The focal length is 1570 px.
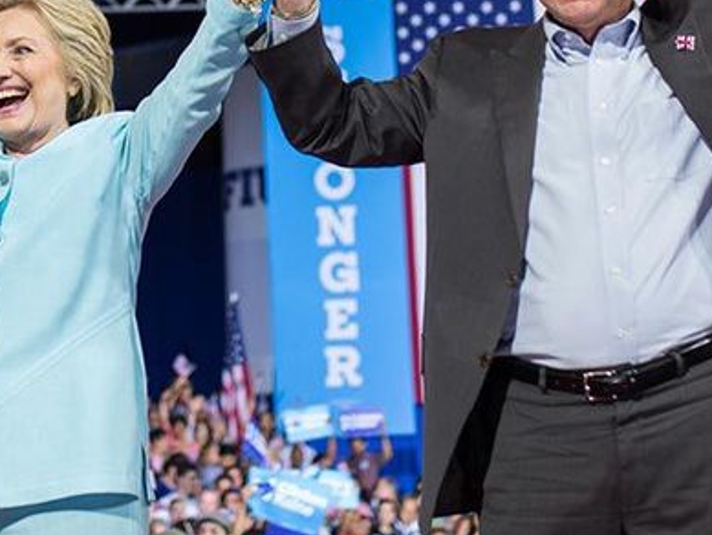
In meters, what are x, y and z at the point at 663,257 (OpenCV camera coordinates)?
(0.37, -0.01, 1.89)

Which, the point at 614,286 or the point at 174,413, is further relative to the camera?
the point at 174,413

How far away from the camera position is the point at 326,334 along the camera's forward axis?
10.7m

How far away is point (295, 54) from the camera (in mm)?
1920

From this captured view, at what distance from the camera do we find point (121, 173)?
2.09 meters

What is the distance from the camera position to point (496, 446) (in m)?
1.93

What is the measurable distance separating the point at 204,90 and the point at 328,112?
179mm

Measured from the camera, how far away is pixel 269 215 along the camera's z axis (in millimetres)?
10697

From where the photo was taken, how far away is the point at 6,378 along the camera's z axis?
1952 millimetres

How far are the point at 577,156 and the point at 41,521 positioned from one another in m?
0.79

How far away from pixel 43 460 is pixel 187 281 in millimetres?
13235

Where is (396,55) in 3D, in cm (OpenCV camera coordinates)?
(28, -148, 1097)

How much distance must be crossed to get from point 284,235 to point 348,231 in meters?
0.44

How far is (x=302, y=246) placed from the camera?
1074 centimetres

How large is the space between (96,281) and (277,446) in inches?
329

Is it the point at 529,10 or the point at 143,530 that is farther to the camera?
the point at 529,10

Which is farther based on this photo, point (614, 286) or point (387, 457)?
point (387, 457)

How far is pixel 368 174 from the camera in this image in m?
10.8

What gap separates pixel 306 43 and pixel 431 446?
513 millimetres

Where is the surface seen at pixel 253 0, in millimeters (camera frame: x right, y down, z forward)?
(-130, -338, 1985)

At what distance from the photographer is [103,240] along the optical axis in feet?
6.70
